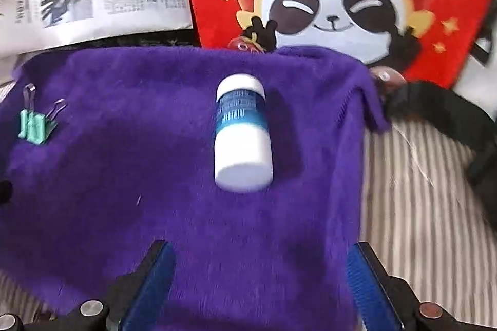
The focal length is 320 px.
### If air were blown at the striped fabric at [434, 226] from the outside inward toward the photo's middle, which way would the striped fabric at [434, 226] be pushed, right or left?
left

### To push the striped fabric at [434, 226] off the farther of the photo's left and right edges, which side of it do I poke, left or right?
right

